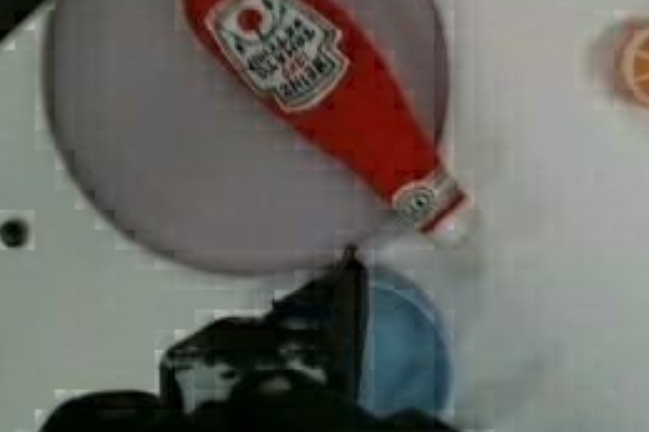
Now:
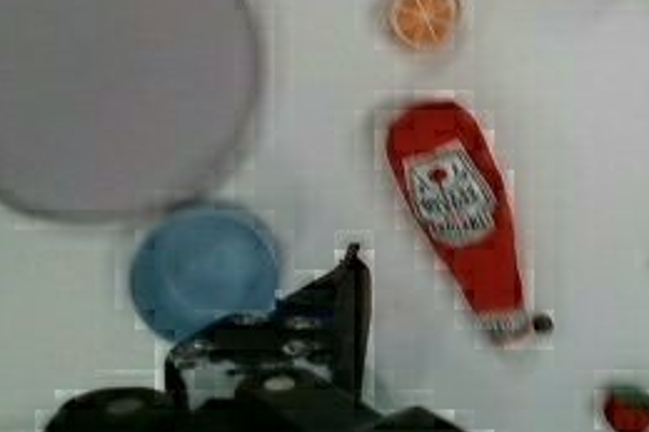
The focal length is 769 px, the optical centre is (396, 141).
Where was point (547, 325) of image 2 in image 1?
hidden
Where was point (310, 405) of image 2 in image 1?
on the gripper
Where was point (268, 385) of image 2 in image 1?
on the gripper
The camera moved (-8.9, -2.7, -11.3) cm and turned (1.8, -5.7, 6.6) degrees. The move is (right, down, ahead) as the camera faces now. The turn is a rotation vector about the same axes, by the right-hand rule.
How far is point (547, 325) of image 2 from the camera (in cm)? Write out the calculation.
Match in image 1: hidden, so can't triangulate
Depth ≈ 57.4 cm
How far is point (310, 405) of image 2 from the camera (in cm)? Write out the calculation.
Match in image 1: it moves with the camera, so can't triangulate
Depth ≈ 9.8 cm
